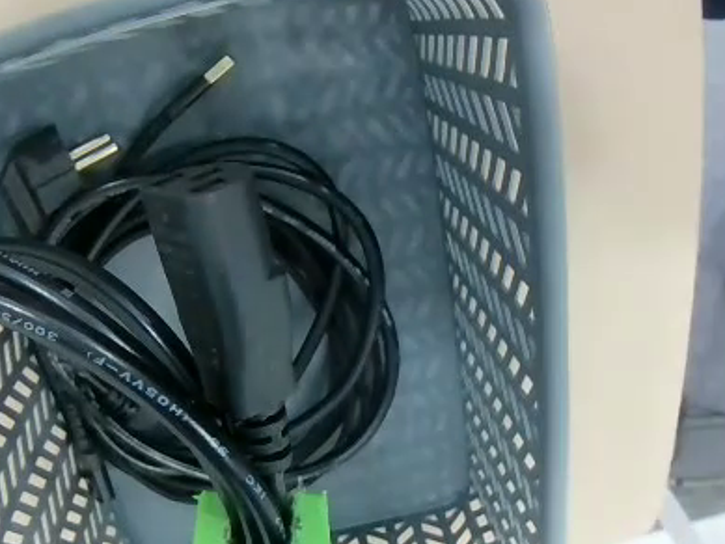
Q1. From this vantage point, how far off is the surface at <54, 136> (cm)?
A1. 24.3 centimeters

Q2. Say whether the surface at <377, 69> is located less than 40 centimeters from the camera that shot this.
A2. Yes

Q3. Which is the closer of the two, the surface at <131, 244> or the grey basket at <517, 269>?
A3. The grey basket at <517, 269>

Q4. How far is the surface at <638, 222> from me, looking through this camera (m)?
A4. 0.320 meters

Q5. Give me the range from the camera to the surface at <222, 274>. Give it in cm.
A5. 10.8 centimeters

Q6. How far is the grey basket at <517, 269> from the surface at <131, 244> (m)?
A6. 0.161 meters

